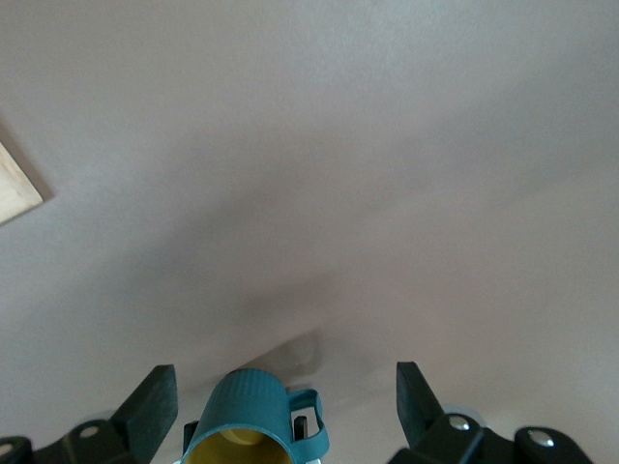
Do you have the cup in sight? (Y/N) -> Y
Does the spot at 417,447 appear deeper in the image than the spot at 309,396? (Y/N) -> N
